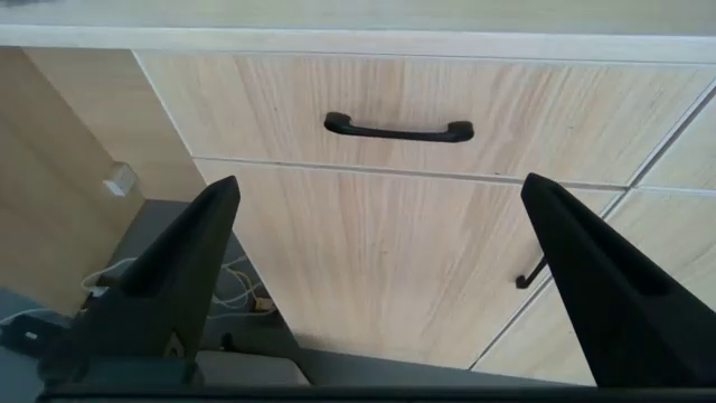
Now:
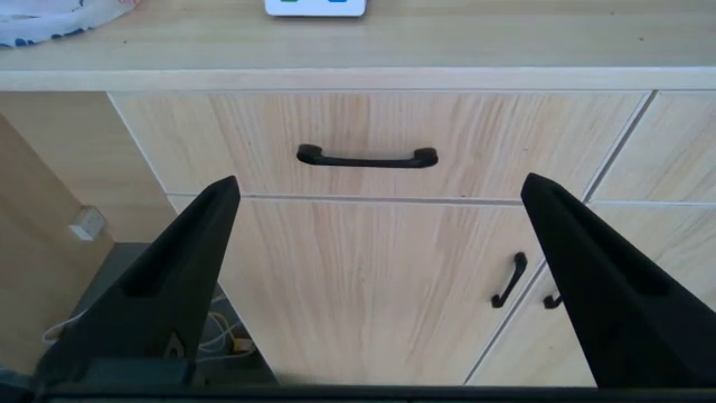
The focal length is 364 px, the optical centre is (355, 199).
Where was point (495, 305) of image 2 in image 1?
[519, 285]
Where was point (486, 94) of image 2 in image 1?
[534, 64]
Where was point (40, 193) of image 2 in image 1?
[76, 148]
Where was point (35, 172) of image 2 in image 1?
[71, 128]
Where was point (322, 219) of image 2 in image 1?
[347, 190]
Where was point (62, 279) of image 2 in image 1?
[97, 231]
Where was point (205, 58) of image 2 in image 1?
[231, 16]
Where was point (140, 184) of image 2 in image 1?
[169, 143]
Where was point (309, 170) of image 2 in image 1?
[336, 139]
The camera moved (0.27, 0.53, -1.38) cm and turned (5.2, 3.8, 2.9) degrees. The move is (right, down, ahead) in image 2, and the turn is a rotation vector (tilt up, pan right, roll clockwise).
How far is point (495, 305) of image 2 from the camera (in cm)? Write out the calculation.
Same point in image 1: (519, 285)
Lens distortion: small
Without the rotation = (519, 285) rotated by (-5.2, -3.8, -2.9) degrees = (499, 310)
Disparity in y = 310 - 305 = 5 px, too small to triangulate
Estimated depth ≈ 57.2 cm
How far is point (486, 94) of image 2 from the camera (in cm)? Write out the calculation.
Same point in image 1: (534, 64)
Lens distortion: small
Without the rotation = (534, 64) rotated by (-5.2, -3.8, -2.9) degrees = (494, 96)
Disparity in x = 494 - 486 = 8 px, too small to triangulate
Estimated depth ≈ 30.8 cm
